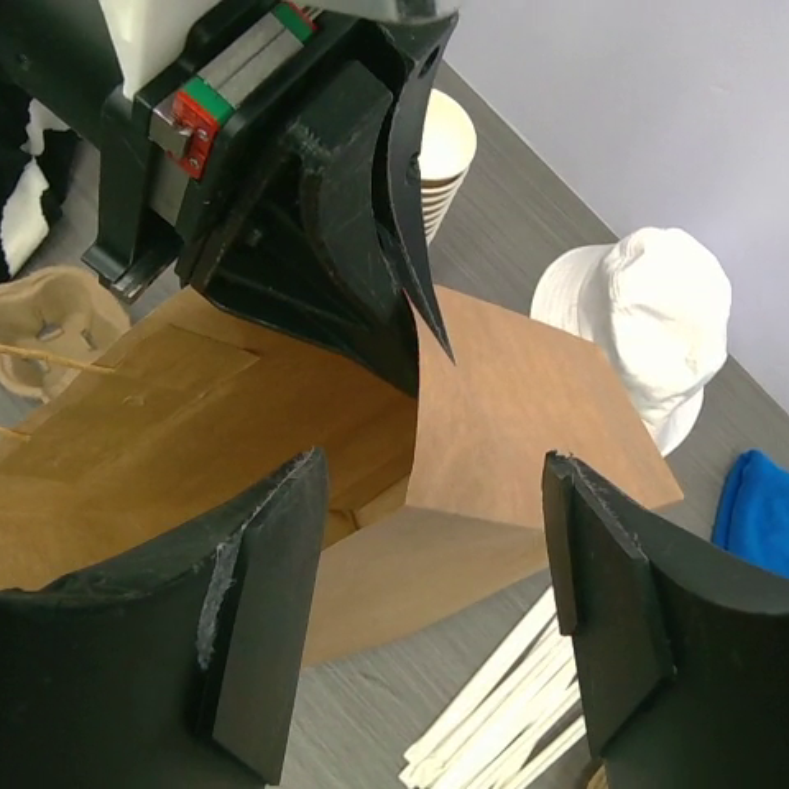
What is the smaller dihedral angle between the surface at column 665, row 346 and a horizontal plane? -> roughly 32 deg
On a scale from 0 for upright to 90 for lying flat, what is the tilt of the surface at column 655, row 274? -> roughly 75 deg
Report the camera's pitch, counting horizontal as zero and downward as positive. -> roughly 63 deg
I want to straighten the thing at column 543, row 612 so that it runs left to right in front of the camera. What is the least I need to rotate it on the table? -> roughly 43 deg
